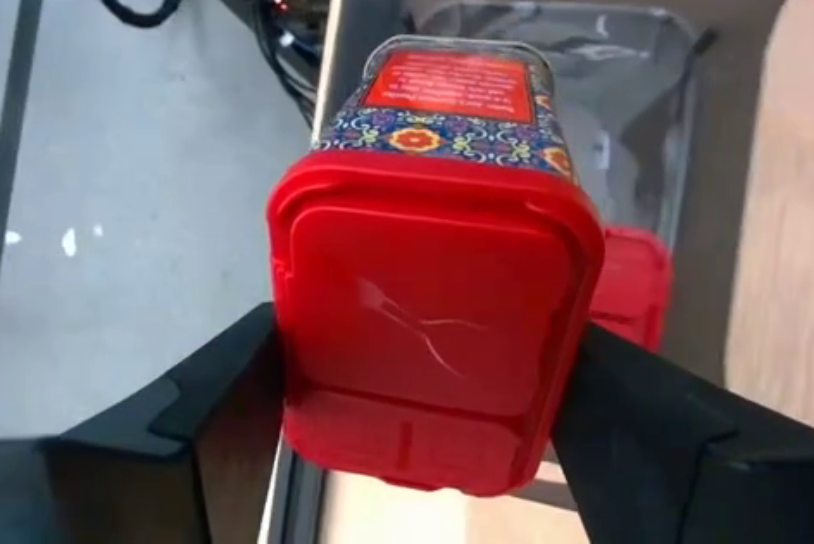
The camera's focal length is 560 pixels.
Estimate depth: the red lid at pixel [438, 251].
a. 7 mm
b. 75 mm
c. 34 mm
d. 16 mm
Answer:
b
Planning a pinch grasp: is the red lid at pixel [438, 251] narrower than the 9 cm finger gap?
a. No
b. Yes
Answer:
b
